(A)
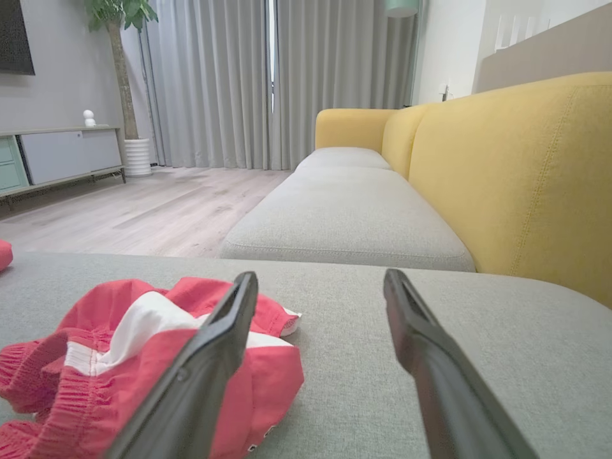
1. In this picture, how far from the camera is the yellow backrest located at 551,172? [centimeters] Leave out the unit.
51.3
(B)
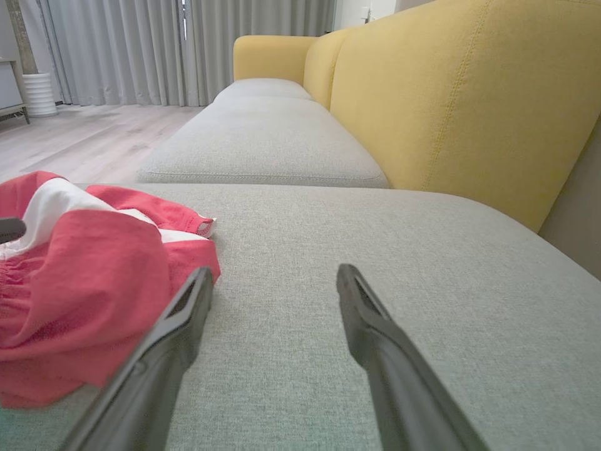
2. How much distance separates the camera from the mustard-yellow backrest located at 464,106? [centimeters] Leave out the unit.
57.4
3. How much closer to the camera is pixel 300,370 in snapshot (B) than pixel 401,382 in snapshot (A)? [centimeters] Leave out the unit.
5.7
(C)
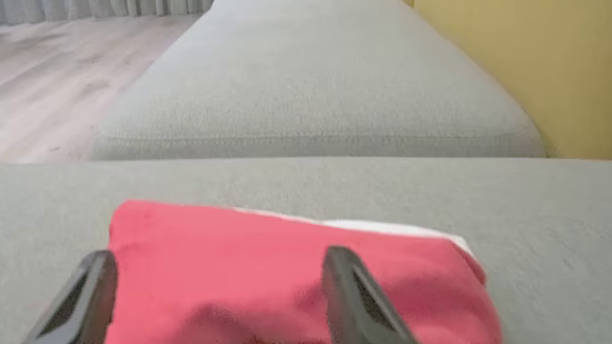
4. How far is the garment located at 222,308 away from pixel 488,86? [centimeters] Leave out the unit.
65.5
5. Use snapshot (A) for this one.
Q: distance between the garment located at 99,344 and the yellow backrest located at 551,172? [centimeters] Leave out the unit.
65.0
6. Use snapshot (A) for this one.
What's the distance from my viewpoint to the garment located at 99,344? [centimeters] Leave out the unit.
18.9
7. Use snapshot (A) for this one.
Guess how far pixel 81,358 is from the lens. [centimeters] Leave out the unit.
17.5
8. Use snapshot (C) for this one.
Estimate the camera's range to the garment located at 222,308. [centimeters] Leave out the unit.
15.5
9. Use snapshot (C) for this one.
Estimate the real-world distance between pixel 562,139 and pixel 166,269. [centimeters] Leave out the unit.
58.7
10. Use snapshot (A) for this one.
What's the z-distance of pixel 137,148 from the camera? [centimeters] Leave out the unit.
316.6
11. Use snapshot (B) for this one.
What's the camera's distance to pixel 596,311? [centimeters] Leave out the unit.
28.0
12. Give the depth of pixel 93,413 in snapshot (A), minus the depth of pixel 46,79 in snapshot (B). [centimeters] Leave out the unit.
-245.3
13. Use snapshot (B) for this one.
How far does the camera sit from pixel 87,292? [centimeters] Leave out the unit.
14.1
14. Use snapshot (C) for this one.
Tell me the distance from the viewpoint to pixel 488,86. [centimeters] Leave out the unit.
73.8
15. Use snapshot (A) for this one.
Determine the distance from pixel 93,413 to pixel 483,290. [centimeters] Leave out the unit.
43.3
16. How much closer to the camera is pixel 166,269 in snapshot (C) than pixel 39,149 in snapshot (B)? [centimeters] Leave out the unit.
162.3
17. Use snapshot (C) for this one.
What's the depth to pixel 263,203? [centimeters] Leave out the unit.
35.6
